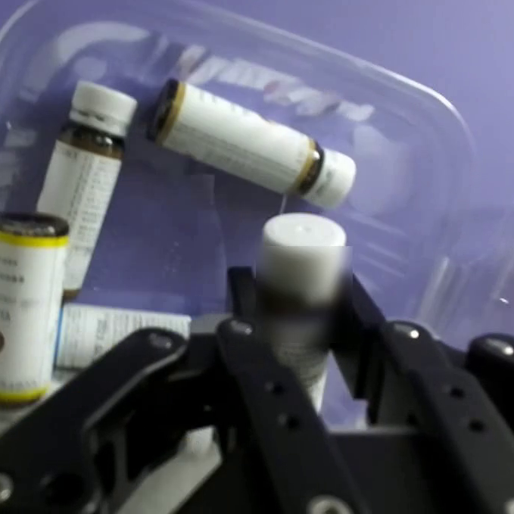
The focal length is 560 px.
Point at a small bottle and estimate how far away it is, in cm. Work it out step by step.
Position in the image: (88, 153)
Endpoints: (44, 180), (109, 200)
Apparent size = √((109 - 44)² + (200 - 180)²) = 68 px
True size ≈ 2.3 cm
Distance from the camera = focal length × true size / apparent size = 560 × 2.3 / 68 = 18.9 cm
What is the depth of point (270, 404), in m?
0.093
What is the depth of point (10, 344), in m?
0.180
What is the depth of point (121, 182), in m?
0.218
